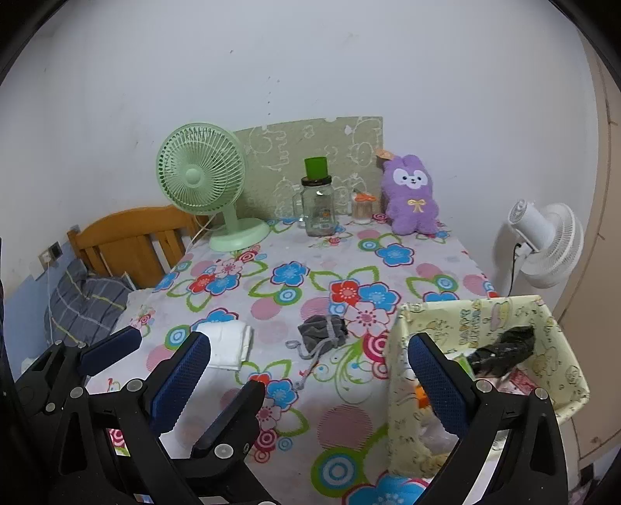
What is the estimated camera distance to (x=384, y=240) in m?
0.531

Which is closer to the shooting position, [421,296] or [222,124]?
[421,296]

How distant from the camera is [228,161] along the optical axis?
43.3cm

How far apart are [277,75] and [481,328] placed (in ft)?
2.278

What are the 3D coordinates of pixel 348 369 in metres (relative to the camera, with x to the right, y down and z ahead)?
(0.049, 0.127, 0.273)

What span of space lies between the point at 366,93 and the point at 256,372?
2.168ft

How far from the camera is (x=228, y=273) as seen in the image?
490 millimetres

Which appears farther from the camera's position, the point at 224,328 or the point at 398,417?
the point at 224,328

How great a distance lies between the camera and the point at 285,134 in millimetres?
580

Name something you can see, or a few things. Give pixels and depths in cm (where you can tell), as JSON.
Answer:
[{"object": "folded white cloth", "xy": [227, 344], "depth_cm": 29.9}, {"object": "green desk fan", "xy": [203, 183], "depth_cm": 44.1}, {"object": "purple plush rabbit", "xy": [411, 204], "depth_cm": 51.4}, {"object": "glass jar", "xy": [318, 210]}, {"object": "pale yellow fabric bin", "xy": [477, 317], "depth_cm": 20.6}, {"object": "grey drawstring pouch", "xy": [323, 333], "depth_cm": 29.1}]

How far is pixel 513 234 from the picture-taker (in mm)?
634

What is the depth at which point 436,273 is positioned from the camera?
1.332 feet

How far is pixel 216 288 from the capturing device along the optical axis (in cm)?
45.1

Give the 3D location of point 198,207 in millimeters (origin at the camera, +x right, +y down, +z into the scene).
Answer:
(-249, -133, 490)

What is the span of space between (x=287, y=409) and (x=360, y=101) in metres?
0.671

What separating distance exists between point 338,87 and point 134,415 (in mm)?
689

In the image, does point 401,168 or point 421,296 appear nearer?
point 421,296

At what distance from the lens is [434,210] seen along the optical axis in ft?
1.699
